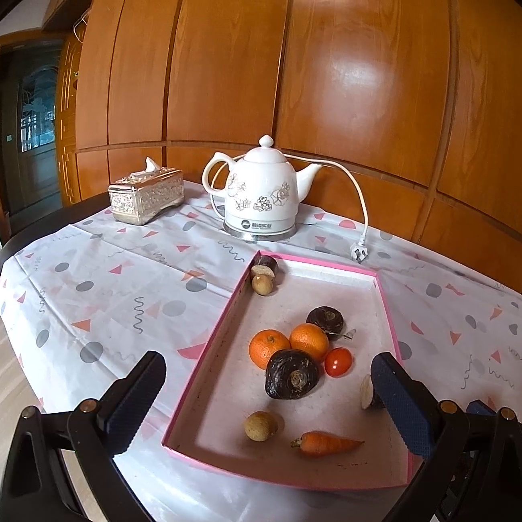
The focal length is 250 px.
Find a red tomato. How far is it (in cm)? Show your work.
Pixel: (338, 362)
Edges: (327, 374), (348, 350)
Size in the image = sqrt((348 - 327)^2 + (374 - 350)^2) = 32 px
Physical size: about 3.1 cm
Distance = focal length * physical size / size in the image = 250 * 3.1 / 32 = 24.2 cm
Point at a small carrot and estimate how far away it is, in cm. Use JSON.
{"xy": [324, 443], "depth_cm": 15.6}
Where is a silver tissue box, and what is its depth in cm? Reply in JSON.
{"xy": [145, 197], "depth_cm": 48.5}
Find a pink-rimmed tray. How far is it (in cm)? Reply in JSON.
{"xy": [212, 353], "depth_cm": 22.8}
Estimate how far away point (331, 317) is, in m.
0.272
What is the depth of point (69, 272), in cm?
33.1
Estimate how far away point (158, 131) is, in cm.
64.4
